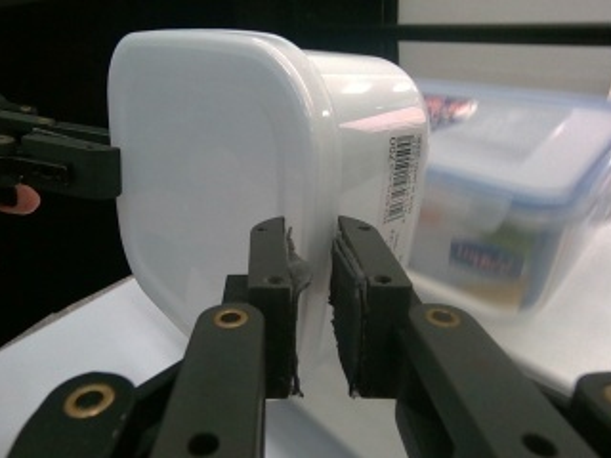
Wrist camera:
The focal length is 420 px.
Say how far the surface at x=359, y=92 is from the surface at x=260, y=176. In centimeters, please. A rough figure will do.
Approx. 4 cm

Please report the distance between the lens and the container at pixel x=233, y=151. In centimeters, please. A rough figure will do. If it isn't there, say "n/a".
Approx. 14 cm

